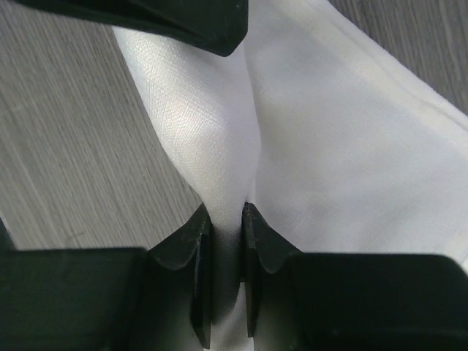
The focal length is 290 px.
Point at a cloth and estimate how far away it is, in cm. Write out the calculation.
Pixel: (308, 124)
Opposite edges: (192, 186), (452, 106)
Size in pixels = sqrt((452 - 192)^2 + (186 - 106)^2) = 272 px
Real size: about 13.0 cm
Depth = focal length * real size / size in pixels = 290 * 13.0 / 272 = 13.9 cm
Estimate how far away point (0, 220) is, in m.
0.17
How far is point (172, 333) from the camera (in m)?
0.06
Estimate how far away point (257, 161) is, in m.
0.14
